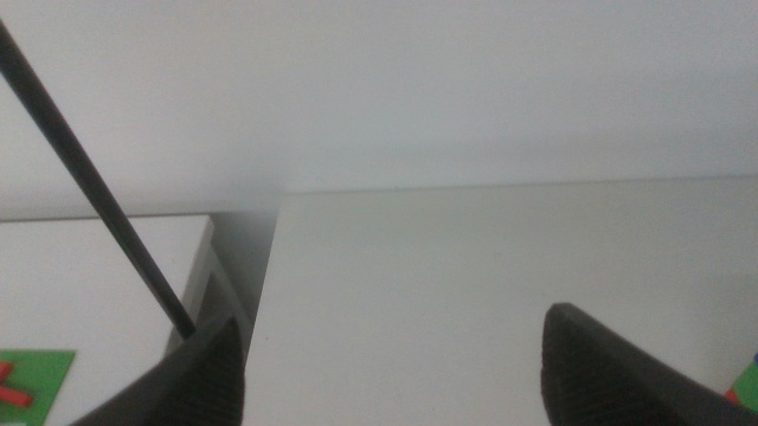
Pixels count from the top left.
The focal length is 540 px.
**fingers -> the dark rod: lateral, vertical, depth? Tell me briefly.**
Should be 24.7 cm left, 3.3 cm up and 27.1 cm forward.

